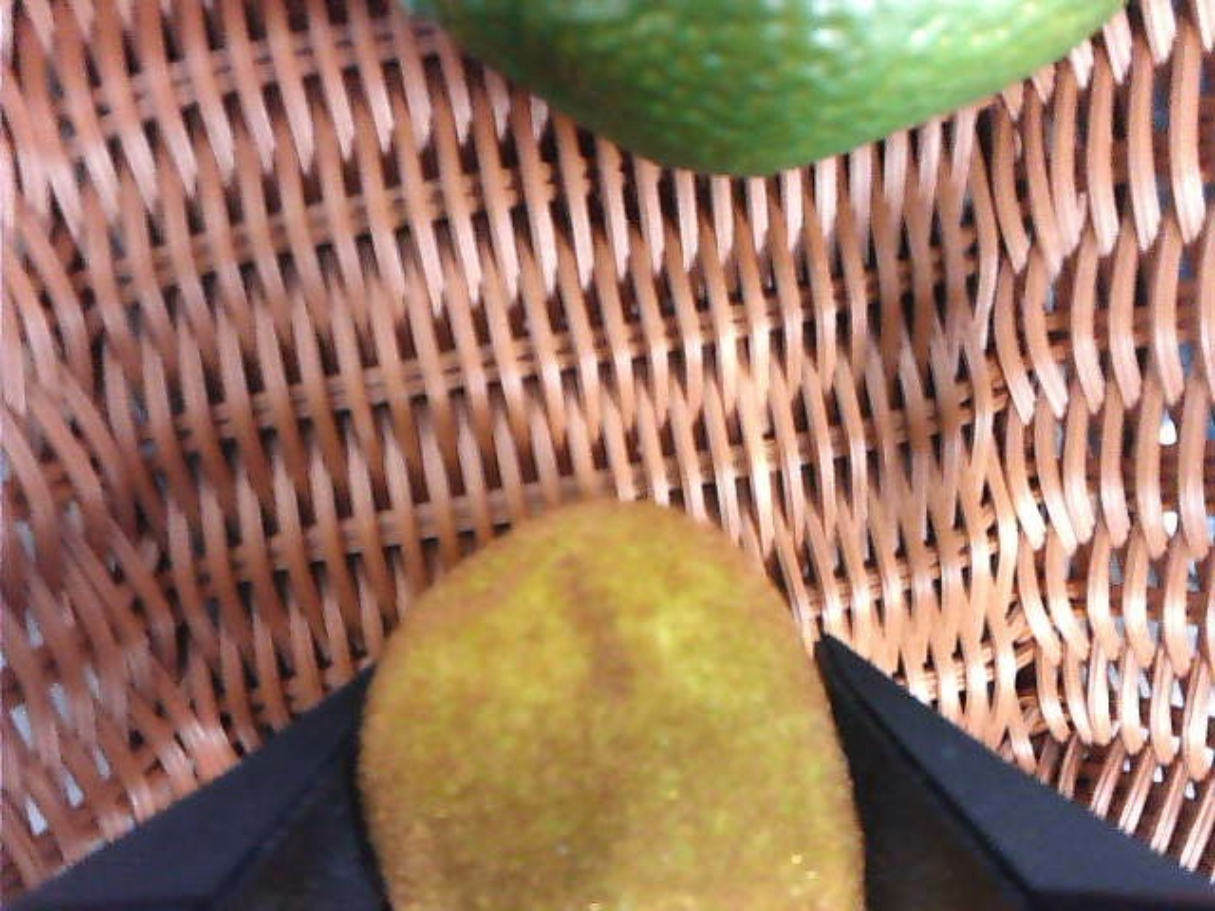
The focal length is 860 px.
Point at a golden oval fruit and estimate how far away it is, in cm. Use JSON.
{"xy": [608, 733], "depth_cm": 8.3}
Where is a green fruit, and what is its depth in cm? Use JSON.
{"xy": [762, 67], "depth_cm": 8.4}
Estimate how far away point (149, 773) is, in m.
0.129
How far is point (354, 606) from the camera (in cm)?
13.0
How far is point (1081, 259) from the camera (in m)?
0.125
